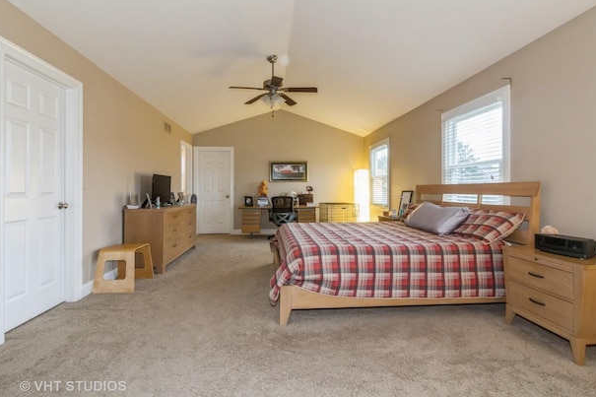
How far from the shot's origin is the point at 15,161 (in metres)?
2.40

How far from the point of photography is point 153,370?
1817mm

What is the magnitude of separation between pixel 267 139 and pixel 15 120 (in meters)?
5.34

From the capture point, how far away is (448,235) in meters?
3.08

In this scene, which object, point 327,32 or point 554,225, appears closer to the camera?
point 554,225

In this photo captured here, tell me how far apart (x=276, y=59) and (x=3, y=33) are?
2936 mm

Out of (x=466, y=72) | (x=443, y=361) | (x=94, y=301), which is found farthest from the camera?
(x=466, y=72)

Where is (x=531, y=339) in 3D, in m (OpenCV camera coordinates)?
(1.62, 0.98, 2.20)

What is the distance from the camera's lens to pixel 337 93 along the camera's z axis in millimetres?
5312

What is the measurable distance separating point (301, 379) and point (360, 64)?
362cm

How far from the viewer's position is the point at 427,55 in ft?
11.1

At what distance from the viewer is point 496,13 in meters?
2.51

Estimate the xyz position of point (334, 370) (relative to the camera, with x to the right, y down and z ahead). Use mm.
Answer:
(208, 984, 1822)

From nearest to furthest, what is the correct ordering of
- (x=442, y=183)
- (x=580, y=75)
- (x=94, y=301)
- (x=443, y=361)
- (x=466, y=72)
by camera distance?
(x=443, y=361) < (x=580, y=75) < (x=94, y=301) < (x=466, y=72) < (x=442, y=183)

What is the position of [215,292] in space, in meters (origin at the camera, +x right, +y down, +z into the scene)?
(-0.85, 0.96, 3.29)

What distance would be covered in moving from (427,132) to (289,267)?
3230 mm

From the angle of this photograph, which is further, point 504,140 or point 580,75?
point 504,140

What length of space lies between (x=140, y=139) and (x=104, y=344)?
121 inches

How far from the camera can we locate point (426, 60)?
350cm

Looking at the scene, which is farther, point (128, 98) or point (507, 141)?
point (128, 98)

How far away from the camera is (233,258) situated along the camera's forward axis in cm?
491

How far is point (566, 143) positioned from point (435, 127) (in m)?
1.96

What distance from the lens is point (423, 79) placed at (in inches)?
155
